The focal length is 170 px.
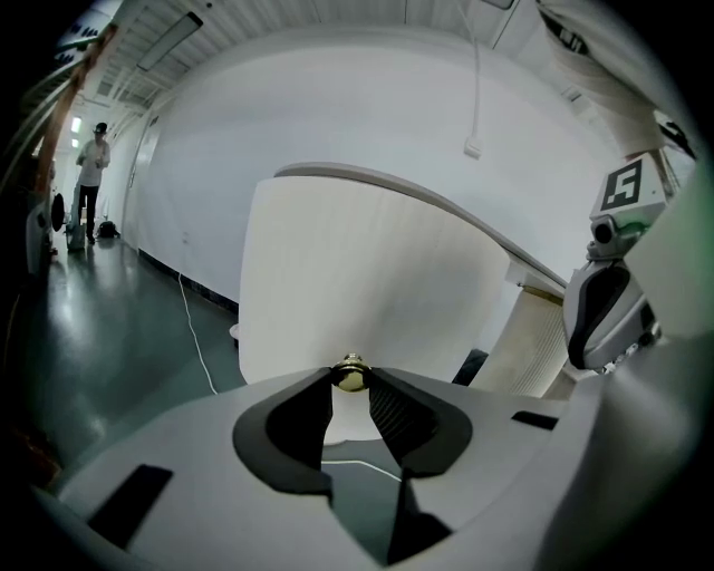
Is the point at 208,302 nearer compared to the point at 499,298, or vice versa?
the point at 499,298

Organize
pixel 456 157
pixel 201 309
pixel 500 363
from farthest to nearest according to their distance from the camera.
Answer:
pixel 201 309 → pixel 456 157 → pixel 500 363

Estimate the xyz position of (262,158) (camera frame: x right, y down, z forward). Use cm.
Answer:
(-55.1, -75.5, 77.8)

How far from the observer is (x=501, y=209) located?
2.210 feet

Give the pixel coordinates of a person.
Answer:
(90,166)

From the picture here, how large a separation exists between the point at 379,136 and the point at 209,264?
1.346 metres

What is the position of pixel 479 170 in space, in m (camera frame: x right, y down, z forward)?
(0.634, -0.602, 0.650)

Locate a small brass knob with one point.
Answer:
[351, 374]

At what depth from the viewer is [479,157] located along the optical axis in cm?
63.3

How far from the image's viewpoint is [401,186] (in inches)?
7.41

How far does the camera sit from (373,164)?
723mm

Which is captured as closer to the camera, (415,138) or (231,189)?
(415,138)

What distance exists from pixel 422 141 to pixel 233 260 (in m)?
1.282

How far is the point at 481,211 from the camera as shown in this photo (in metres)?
0.696

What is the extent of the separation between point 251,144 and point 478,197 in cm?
134.7

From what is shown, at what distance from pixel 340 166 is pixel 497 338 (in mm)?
1145

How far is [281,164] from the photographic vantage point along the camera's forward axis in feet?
2.538

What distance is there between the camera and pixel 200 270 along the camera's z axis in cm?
99.4

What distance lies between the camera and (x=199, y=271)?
99.8 centimetres
